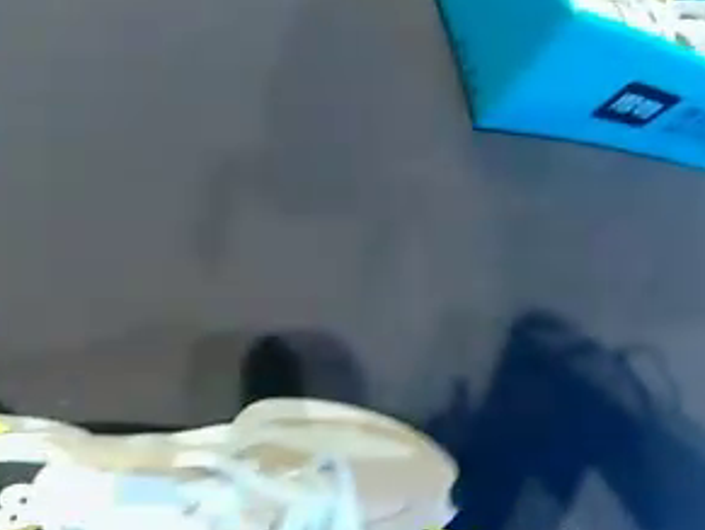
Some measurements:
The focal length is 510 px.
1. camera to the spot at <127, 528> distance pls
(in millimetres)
Estimated at 168 millimetres.
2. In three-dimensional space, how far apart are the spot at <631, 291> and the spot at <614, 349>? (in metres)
Just about 0.050 metres.
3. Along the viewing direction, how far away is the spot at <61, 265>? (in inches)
I'd say 10.9 inches.
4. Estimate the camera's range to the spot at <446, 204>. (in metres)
Looks like 0.338 metres.
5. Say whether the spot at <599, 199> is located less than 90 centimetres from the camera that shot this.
Yep.
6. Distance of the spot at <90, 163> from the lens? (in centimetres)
29.4 centimetres.
